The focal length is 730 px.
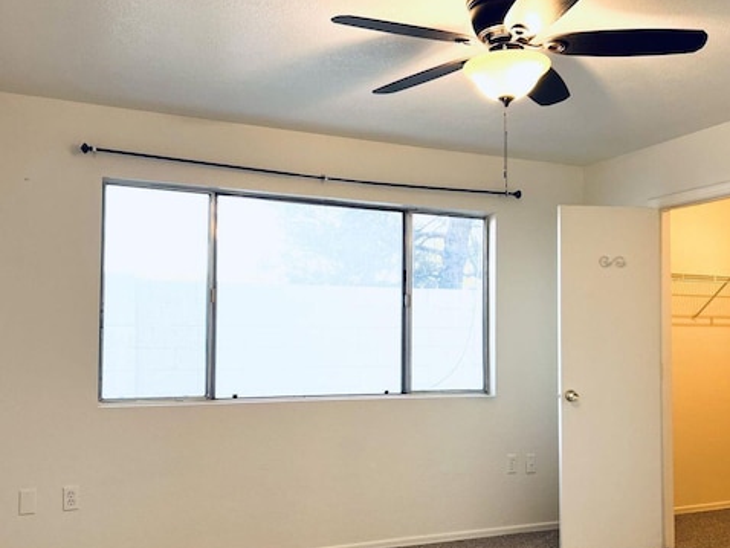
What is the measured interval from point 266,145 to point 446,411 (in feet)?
6.18

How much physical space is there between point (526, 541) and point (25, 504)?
2.76 meters

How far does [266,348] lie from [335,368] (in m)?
0.43

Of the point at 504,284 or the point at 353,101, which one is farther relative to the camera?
the point at 504,284

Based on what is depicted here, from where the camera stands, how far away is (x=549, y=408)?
4.68 metres

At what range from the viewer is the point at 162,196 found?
3.87 metres

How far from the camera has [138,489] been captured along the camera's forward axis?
11.8 feet

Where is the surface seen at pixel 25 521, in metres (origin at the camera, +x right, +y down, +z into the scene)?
(-1.60, 1.16, 3.37)

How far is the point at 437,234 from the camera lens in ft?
15.0

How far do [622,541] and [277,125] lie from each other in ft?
9.91

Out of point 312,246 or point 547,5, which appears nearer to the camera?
point 547,5

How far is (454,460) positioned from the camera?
4.36 m

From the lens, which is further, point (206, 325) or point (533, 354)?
point (533, 354)

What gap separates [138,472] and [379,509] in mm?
1376

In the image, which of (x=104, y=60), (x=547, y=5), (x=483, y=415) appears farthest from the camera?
(x=483, y=415)

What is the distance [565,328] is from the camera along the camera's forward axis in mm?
4164

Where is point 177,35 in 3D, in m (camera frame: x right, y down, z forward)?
(-0.71, -0.90, 2.80)

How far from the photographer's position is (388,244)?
4.42 m

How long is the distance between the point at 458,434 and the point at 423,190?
150 cm

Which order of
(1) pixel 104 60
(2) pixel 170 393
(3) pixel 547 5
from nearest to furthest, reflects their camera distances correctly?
(3) pixel 547 5
(1) pixel 104 60
(2) pixel 170 393

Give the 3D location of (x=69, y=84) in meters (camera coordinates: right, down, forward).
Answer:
(-1.35, -0.87, 3.37)

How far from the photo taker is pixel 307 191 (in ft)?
13.5

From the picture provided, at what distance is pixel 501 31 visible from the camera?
7.79ft
